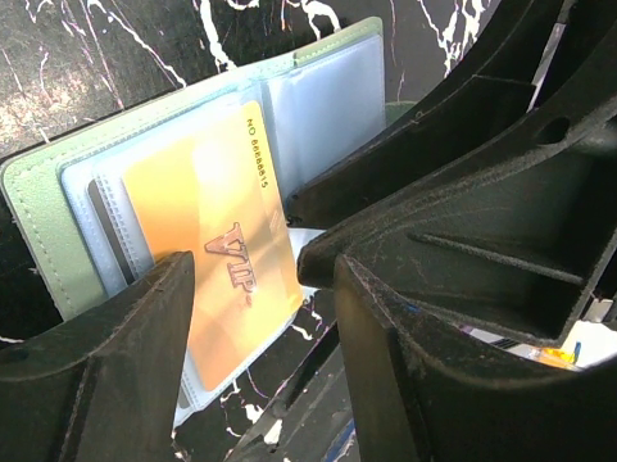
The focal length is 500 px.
Q1. Do we move right or left to line up with the yellow credit card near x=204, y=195?
1: left 2: right
A1. 1

Q2. The yellow credit card: how far in front of the fingers, along the direction the hand points? Report lengths in millimeters.
A2. 19 mm.

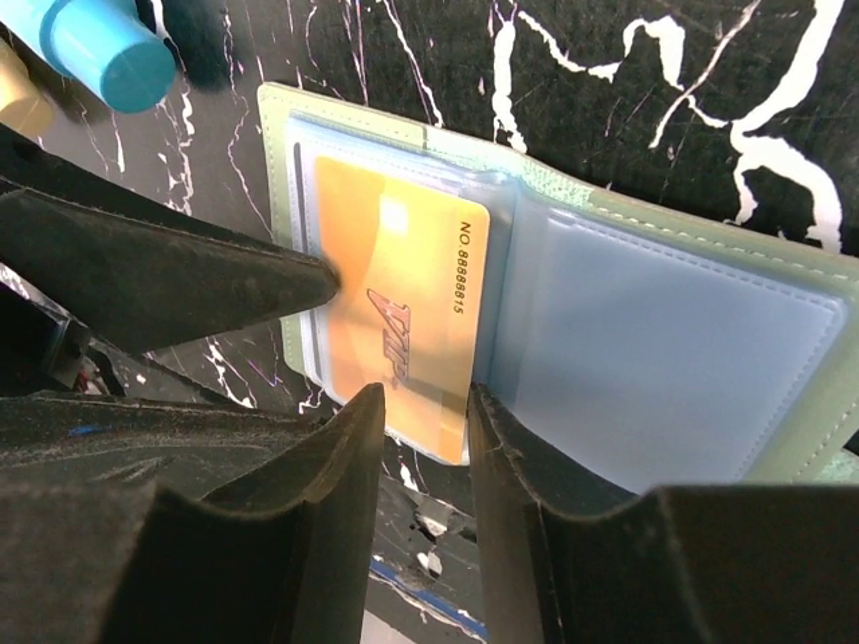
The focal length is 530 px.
Q3. Do we move right or left to line up with the blue cylinder?
1: right 2: left
A3. 2

Q4. The yellow credit card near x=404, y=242: how far in front of the fingers, along the direction the hand points?
1: 23 mm 2: 12 mm
A4. 1

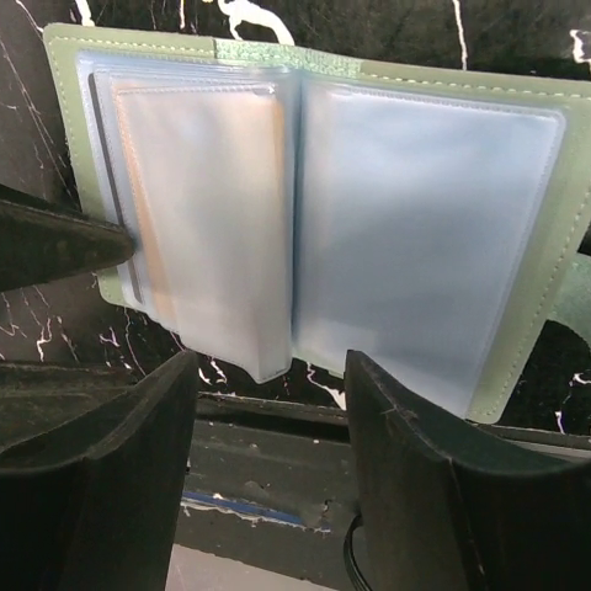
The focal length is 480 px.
Q5. Do we move right or left to line up with the grey-green bifold card holder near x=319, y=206?
1: left 2: right
A5. 2

Q6. The grey-green bifold card holder: how far in front of the fingers, along the direction the hand points?
1: 56 mm 2: 26 mm
A6. 2

